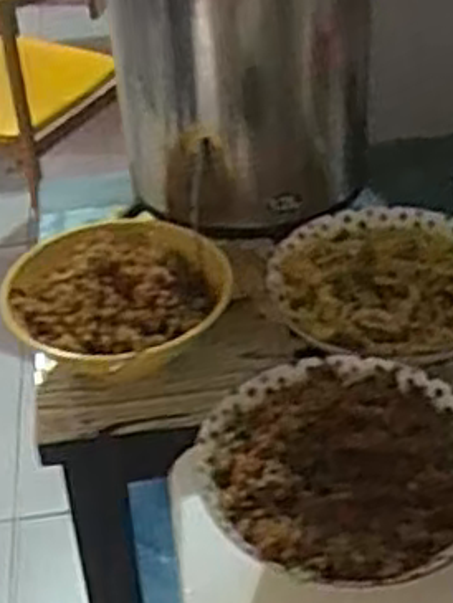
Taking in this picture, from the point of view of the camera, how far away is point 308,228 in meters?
0.895

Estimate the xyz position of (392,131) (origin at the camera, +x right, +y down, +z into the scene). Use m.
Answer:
(0.179, -0.183, 1.128)

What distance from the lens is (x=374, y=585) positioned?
0.615 metres

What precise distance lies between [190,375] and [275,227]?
0.151 meters

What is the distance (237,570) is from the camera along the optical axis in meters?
0.690

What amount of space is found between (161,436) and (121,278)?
13.5 centimetres

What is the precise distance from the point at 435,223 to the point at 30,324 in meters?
0.353

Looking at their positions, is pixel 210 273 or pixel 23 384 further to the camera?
pixel 23 384

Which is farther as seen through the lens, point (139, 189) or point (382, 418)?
point (139, 189)

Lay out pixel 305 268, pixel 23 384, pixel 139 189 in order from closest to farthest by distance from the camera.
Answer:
pixel 305 268 → pixel 139 189 → pixel 23 384

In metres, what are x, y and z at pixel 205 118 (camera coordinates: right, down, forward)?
(-0.019, -0.170, 0.972)

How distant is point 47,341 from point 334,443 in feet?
0.880

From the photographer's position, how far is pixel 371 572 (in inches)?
24.30

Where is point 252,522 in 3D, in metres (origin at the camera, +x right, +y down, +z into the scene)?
(0.016, 0.137, 0.646)

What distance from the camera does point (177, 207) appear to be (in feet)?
2.989

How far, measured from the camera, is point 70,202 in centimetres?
105.7

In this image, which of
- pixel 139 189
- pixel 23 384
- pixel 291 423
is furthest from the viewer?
pixel 23 384

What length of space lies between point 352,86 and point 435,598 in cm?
50.9

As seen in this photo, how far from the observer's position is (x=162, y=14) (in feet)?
2.718

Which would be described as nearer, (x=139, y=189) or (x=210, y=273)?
(x=210, y=273)

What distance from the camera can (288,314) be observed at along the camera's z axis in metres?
0.813

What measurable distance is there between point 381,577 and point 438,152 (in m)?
0.628

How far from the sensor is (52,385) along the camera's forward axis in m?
0.855
